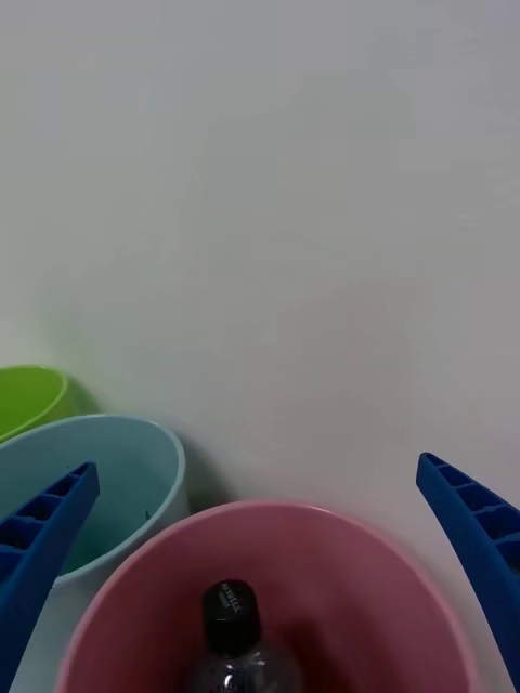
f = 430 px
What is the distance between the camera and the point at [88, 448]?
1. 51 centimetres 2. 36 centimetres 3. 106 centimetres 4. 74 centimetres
2
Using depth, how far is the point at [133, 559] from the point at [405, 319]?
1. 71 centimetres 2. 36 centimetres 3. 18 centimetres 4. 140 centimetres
3
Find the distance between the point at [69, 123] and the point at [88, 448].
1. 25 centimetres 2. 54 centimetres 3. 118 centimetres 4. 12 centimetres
1
